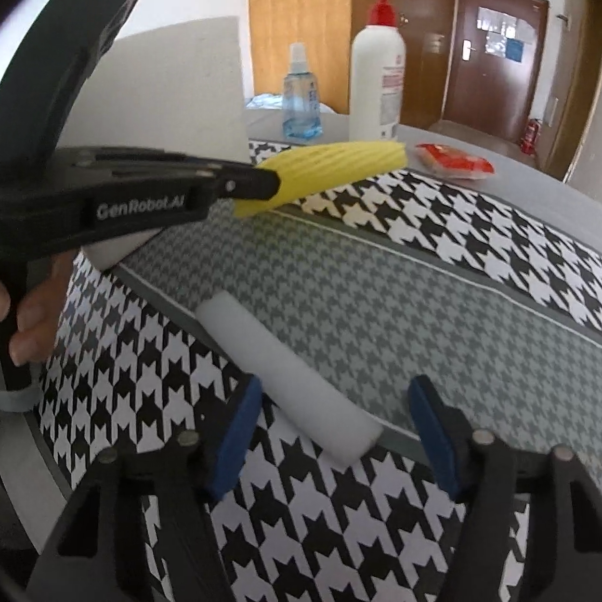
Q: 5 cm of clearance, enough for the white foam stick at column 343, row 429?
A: yes
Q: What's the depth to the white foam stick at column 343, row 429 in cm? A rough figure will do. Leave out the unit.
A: 11
